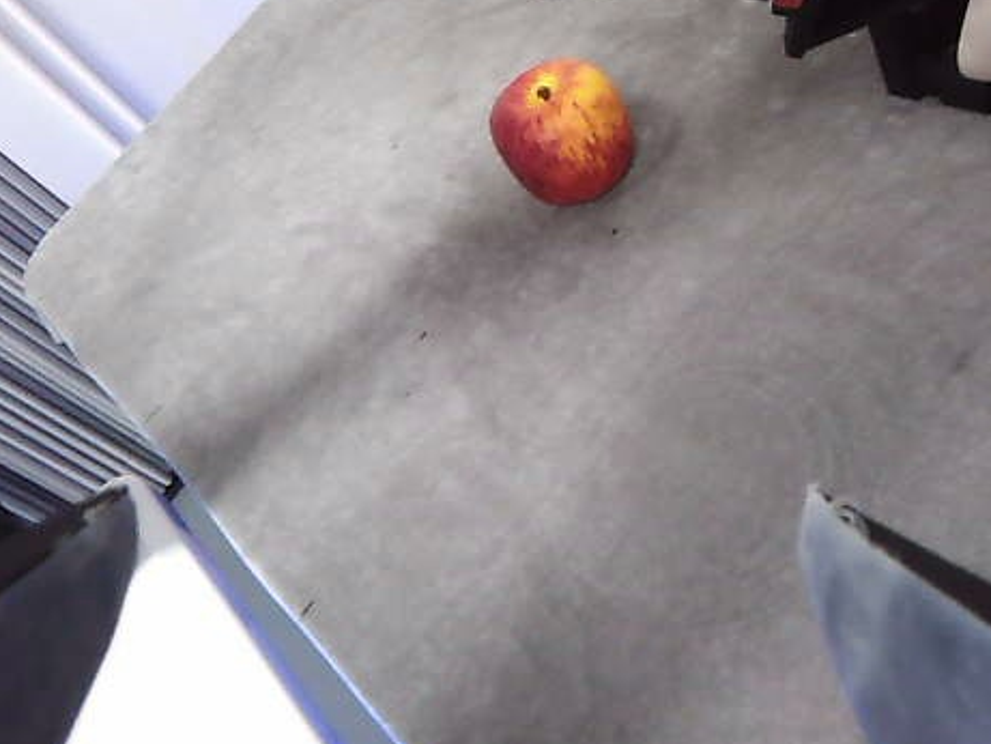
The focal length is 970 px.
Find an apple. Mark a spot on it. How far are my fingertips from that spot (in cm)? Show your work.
Where the fingertips would meet: pixel (491, 513), depth ≈ 13.4 cm
Apple: pixel (557, 123), depth ≈ 49.0 cm
Forward = object depth − fingertip depth = 49.0 − 13.4 = 35.6 cm
Right of the fingertips ≈ 3.3 cm
Down from the fingertips ≈ -12.8 cm
Straight-line distance = √(forward² + right² + down²) = √(35.6² + 3.3² + (-12.8)²) = 38.0 cm
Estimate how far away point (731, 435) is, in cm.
40.8
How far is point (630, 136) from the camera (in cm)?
51.7
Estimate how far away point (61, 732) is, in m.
0.105
